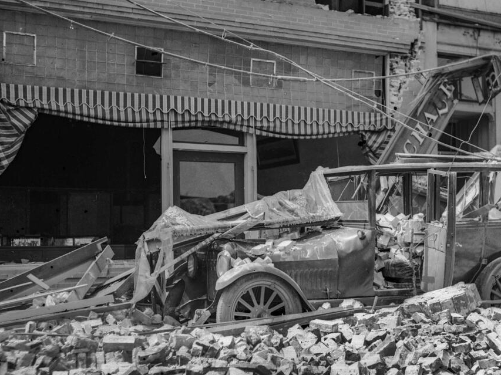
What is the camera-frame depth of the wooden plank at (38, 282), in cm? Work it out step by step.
Edge pixels: (27, 274), (49, 289)
Physical size parallel to the image plane: about 29.8 cm
Size in pixels = sqrt((49 - 27)^2 + (289 - 274)^2) = 27 px
Focal length: about 690 px
Distance from the camera = focal length * physical size / size in pixels = 690 * 29.8 / 27 = 761.6 cm
